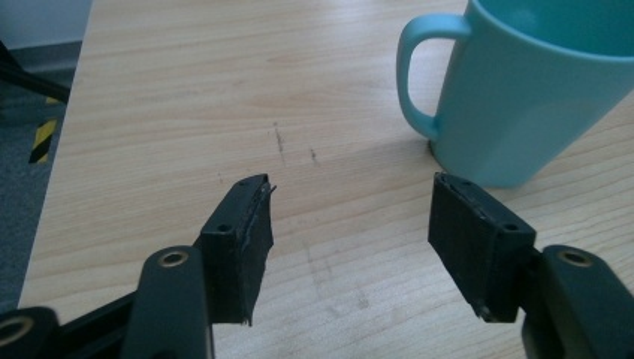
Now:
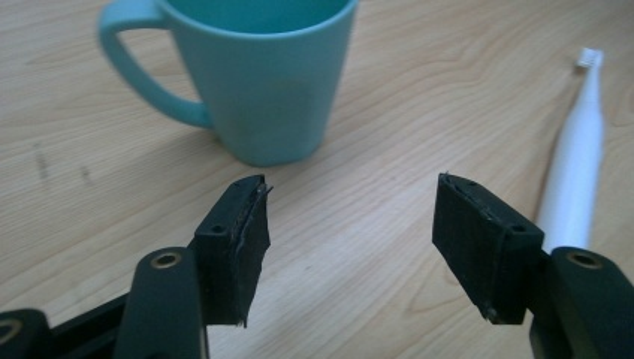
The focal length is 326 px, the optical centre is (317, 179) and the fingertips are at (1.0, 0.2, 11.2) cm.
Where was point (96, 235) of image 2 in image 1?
[323, 209]
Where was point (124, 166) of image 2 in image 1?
[346, 156]
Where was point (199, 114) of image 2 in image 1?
[428, 124]
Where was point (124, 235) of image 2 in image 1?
[347, 215]
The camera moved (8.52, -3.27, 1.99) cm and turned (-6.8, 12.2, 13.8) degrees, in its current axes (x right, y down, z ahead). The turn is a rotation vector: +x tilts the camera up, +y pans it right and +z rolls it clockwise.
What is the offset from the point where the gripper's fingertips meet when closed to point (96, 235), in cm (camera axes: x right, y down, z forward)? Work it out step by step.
In image 1: (323, 209)
Lens distortion: small
Without the rotation = (323, 209) rotated by (6.8, -12.2, -13.8) degrees = (256, 177)
Shift in x = 256 − 96 = 160 px
Pixels from centre = 256 − 317 = -61 px
Depth = (focal length × move right − pixels from centre × move ahead) ÷ shift = (326 × 8.52 − (-61) × 1.99) ÷ 160 = (2777.52 − (-121.39)) ÷ 160 = 2898.91 ÷ 160 = 18.1 cm
Right of the camera = (x − centre x) × depth ÷ focal length = (96 − 317) × 18.1 ÷ 326 = -12.3 cm
Down from the camera = (y − centre y) × depth ÷ focal length = (235 − 179) × 18.1 ÷ 326 = 3.1 cm
Offset = (right, down, depth) − fingertips = (-12.3, 3.1, 18.1) − (1.0, 0.2, 11.2) = (-13.3, 2.9, 6.9) cm
If I closed now, would that point be between the fingertips? no
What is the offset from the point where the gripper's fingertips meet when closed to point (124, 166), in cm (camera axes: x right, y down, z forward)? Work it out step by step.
In image 1: (346, 156)
Lens distortion: small
Without the rotation = (346, 156) rotated by (6.8, -12.2, -13.8) degrees = (266, 119)
Shift in x = 266 − 124 = 142 px
Pixels from centre = 266 − 317 = -51 px
Depth = (focal length × move right − pixels from centre × move ahead) ÷ shift = (326 × 8.52 − (-51) × 1.99) ÷ 142 = (2777.52 − (-101.49)) ÷ 142 = 2879.01 ÷ 142 = 20.3 cm
Right of the camera = (x − centre x) × depth ÷ focal length = (124 − 317) × 20.3 ÷ 326 = -12.0 cm
Down from the camera = (y − centre y) × depth ÷ focal length = (166 − 179) × 20.3 ÷ 326 = -0.8 cm
Offset = (right, down, depth) − fingertips = (-12.0, -0.8, 20.3) − (1.0, 0.2, 11.2) = (-13.0, -1.0, 9.1) cm
If I closed now, would that point be between the fingertips? no
